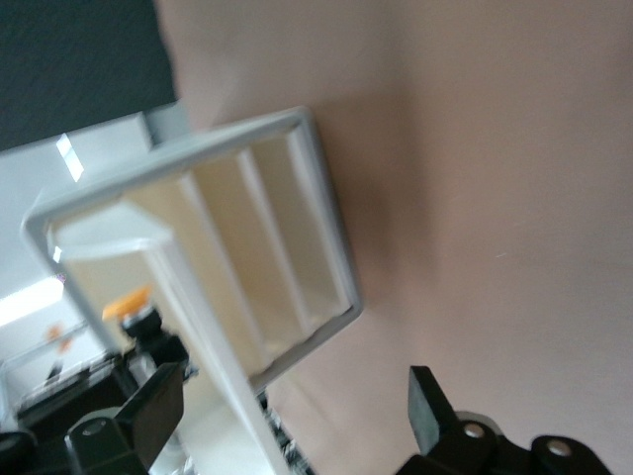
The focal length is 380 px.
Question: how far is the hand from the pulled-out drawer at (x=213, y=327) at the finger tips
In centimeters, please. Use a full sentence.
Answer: The distance separating the pulled-out drawer at (x=213, y=327) from the fingertips is 16.0 centimeters.

